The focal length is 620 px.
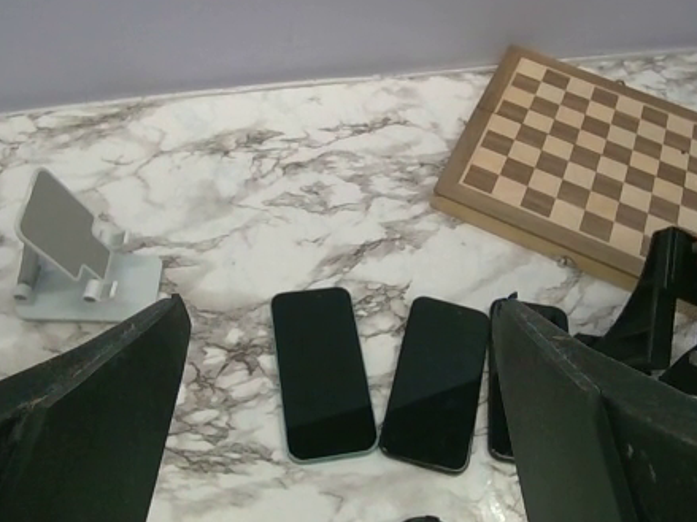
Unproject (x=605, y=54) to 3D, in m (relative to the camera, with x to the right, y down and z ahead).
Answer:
(0.350, -0.281, 0.823)

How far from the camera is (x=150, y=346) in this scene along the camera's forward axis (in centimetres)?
12.7

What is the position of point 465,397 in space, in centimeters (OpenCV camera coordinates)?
(9.6, 11.1, 50.8)

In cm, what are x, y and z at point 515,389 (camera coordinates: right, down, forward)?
(3.6, 2.7, 13.2)

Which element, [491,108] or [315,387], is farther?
[491,108]

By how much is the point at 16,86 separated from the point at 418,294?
46.1 cm

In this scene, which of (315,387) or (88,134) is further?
(88,134)

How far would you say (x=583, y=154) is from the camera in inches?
26.08

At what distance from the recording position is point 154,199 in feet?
1.978

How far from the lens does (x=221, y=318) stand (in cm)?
53.7

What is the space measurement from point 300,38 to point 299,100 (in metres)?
0.068

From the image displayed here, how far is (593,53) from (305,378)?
613 millimetres

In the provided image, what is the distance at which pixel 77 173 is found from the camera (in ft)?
2.007

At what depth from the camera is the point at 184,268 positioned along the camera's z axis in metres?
0.562

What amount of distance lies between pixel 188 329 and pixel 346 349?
37.0cm

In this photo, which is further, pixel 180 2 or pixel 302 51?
pixel 302 51

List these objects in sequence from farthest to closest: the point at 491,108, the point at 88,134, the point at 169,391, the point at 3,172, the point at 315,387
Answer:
the point at 491,108
the point at 88,134
the point at 3,172
the point at 315,387
the point at 169,391

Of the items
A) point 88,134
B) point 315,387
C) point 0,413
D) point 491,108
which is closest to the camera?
point 0,413

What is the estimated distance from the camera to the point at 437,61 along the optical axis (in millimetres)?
760

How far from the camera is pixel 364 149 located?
0.669m

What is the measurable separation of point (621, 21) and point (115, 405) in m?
0.857

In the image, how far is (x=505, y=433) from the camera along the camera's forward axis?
497 mm

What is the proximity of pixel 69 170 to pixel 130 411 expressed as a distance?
1.839ft
